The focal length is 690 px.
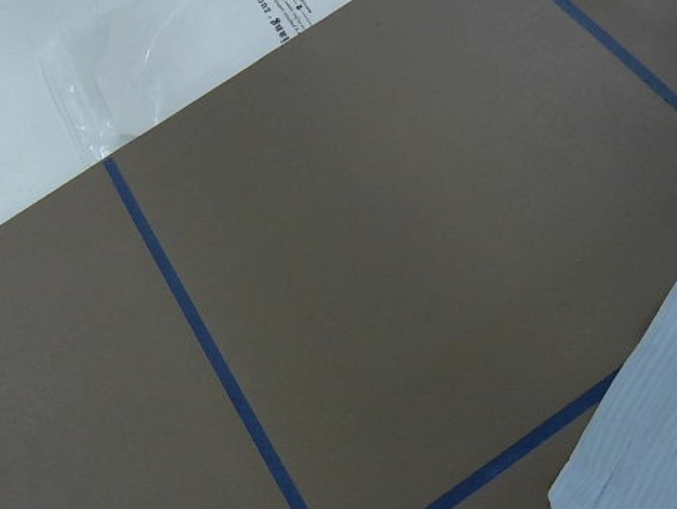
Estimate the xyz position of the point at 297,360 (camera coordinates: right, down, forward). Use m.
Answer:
(-0.030, 0.078, 0.505)

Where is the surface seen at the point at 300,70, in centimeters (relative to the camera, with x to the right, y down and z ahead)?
(-3.4, -16.4, 61.1)

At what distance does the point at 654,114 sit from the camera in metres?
0.520

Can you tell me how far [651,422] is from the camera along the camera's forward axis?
1.423 ft

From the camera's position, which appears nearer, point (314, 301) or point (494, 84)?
point (314, 301)

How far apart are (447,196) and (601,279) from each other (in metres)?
0.130

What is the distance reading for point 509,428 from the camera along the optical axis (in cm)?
45.4

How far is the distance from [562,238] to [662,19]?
21.5 centimetres

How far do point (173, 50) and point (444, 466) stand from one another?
565 millimetres

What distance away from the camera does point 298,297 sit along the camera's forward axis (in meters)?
0.525

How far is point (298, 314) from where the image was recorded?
1.703ft

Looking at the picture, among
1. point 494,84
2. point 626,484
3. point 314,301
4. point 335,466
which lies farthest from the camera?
point 494,84

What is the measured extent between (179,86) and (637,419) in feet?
1.890

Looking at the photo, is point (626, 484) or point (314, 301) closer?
point (626, 484)

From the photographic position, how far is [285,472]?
47.5 centimetres

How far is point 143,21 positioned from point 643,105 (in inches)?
22.66

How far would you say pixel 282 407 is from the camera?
1.619ft

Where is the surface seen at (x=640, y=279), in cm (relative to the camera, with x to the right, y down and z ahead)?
(21.3, 1.8, 47.3)

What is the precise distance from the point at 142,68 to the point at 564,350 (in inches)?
22.45

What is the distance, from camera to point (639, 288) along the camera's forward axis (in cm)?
47.0

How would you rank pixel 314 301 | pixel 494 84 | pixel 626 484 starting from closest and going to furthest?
pixel 626 484
pixel 314 301
pixel 494 84

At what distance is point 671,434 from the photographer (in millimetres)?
428
